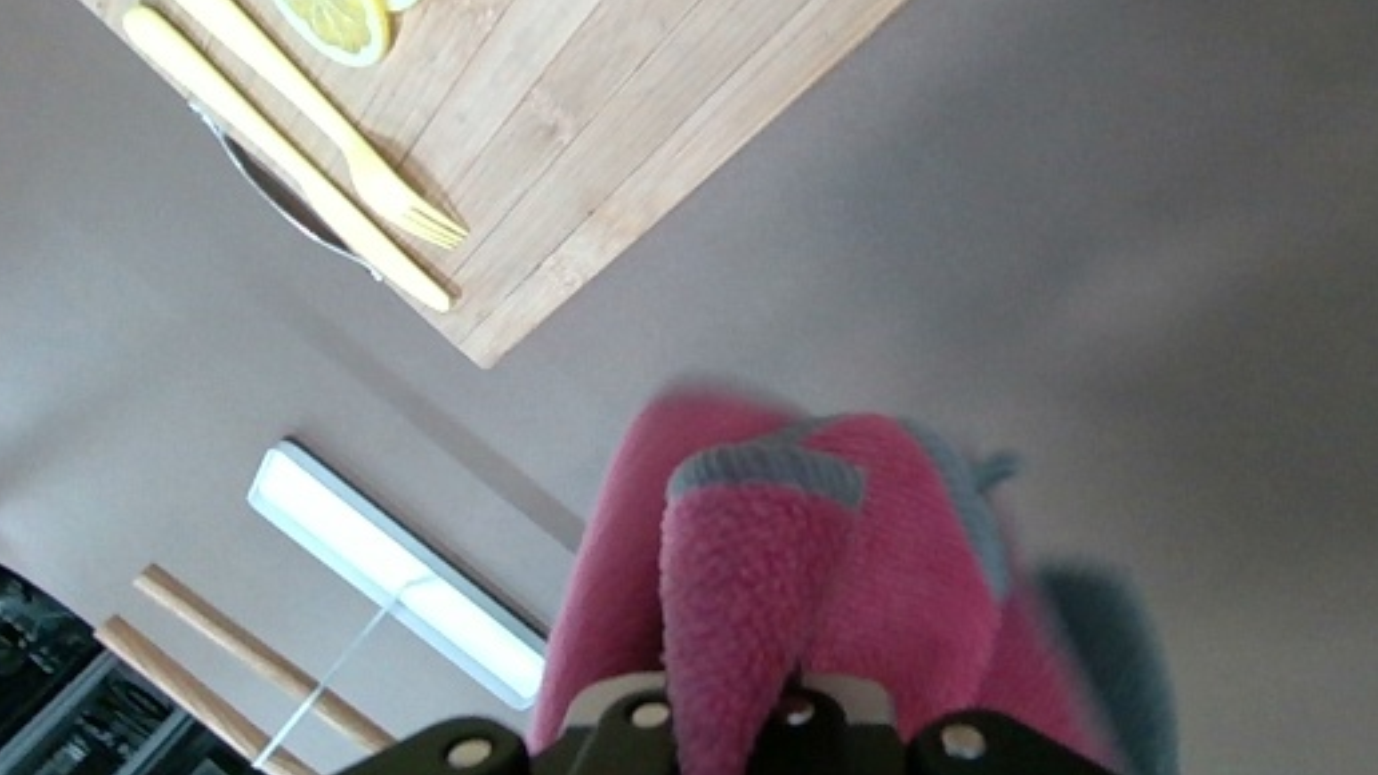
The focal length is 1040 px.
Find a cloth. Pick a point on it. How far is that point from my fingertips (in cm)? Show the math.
Where the fingertips would meet: at (750, 624), depth ≈ 16.4 cm
Cloth: at (767, 543), depth ≈ 12.9 cm
Ahead = object depth - fingertip depth = 12.9 - 16.4 = -3.5 cm
Right of the fingertips ≈ 0.5 cm
Down from the fingertips ≈ -2.3 cm
Straight-line distance = √(ahead² + right² + down²) = √((-3.5)² + 0.5² + (-2.3)²) = 4.2 cm
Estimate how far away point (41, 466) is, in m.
0.849
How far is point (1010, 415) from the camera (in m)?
0.380
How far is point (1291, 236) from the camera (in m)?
0.296
